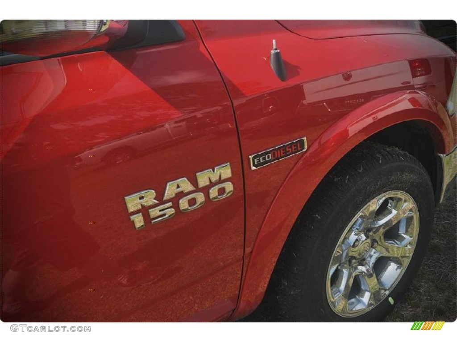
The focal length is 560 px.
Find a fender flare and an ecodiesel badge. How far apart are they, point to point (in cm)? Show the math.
Fender flare: at (319, 171), depth ≈ 175.3 cm
Ecodiesel badge: at (277, 153), depth ≈ 166.4 cm
Offset in the image plane ≈ 14.9 cm
Depth offset = 175.3 − 166.4 = 8.9 cm
Straight-line distance = √(offset in the image plane² + depth offset²) = √(14.9² + 8.9²) = 17.4 cm
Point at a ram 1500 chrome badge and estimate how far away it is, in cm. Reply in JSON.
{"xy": [184, 201], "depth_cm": 154.0}
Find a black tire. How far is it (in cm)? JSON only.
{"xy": [330, 225], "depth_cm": 185.2}
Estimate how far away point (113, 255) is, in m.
1.508
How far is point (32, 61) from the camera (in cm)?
142.9
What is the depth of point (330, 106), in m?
1.721
